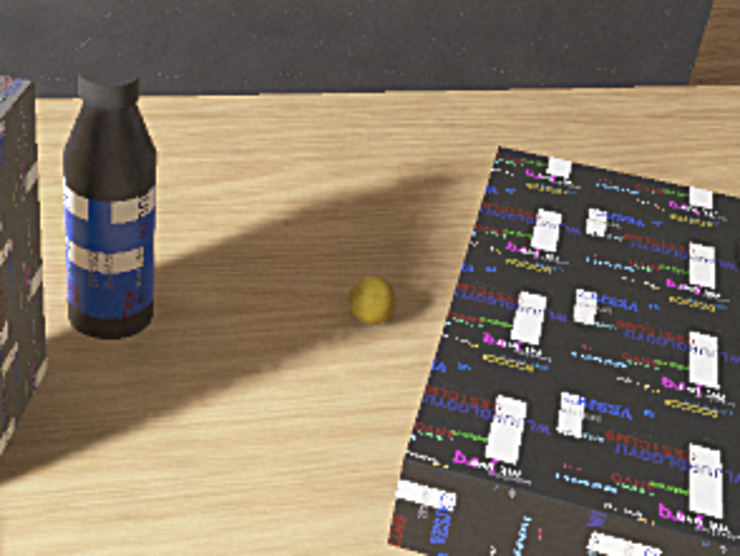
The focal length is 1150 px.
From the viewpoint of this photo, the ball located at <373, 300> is 25.8 inches away.
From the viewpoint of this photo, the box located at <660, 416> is 21.8 inches away.
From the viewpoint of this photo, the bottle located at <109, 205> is 22.9 inches away.
